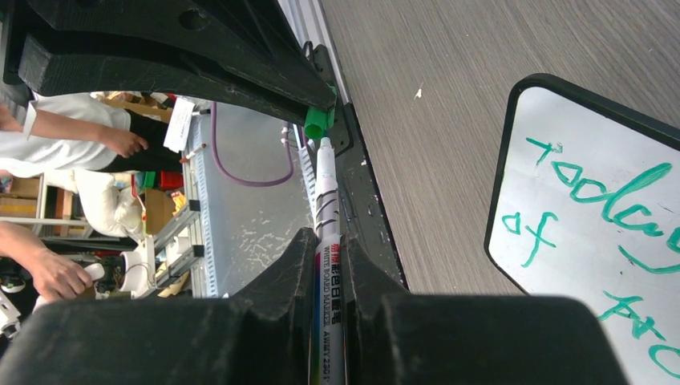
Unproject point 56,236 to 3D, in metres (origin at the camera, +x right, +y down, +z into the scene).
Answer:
(-2.432, 0.338, 2.982)

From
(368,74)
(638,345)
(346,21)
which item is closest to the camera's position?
(638,345)

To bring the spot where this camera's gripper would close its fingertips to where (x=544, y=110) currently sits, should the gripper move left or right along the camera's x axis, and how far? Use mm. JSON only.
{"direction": "right", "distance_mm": 111}

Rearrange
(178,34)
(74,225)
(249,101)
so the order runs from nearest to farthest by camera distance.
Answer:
(178,34) < (249,101) < (74,225)

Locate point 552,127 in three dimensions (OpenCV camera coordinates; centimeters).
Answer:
(11.3, -3.7, 18.0)

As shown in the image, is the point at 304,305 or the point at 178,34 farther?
the point at 178,34

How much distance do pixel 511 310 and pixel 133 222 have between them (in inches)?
125.04

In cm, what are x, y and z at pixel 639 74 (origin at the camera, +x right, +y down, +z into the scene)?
(25.1, -10.2, 28.4)

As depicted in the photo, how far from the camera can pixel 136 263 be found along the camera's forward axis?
971 mm

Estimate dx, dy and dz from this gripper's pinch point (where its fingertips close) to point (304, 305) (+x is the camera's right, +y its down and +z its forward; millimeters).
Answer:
(-5, 9, -63)

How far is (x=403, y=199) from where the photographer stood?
437 mm

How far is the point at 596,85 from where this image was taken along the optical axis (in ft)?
0.997

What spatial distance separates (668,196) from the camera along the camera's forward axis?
0.148 m

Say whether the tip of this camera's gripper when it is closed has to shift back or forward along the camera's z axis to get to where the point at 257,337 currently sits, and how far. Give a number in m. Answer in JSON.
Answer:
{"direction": "back", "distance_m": 0.104}

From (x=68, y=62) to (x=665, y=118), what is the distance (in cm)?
38.2

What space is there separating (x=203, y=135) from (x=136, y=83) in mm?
784

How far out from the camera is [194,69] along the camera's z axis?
14.5 cm

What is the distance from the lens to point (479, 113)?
0.377 metres

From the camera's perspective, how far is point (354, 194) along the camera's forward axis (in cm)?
49.6

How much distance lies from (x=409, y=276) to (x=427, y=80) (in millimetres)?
242

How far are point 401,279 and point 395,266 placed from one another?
0.017 metres

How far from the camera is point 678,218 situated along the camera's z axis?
149mm

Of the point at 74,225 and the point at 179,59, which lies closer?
the point at 179,59

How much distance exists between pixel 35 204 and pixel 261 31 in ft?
12.375

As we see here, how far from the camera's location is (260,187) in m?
0.666

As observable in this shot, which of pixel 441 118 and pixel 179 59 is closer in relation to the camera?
pixel 179 59

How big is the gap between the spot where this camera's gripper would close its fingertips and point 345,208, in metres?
0.356
